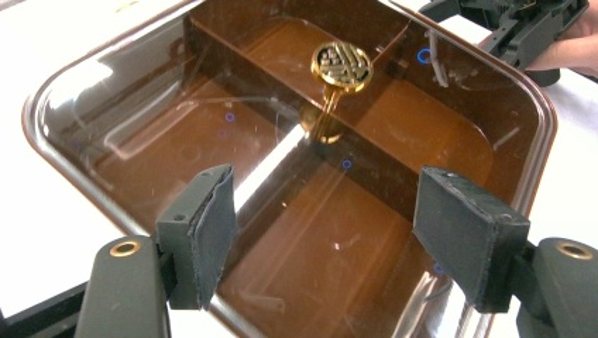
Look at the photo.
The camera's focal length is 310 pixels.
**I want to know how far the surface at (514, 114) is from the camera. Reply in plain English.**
About 23.5 centimeters from the camera.

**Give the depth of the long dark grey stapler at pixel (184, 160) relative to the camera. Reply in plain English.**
I can't see the long dark grey stapler here.

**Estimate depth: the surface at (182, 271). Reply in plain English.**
It's about 7.0 centimeters away.

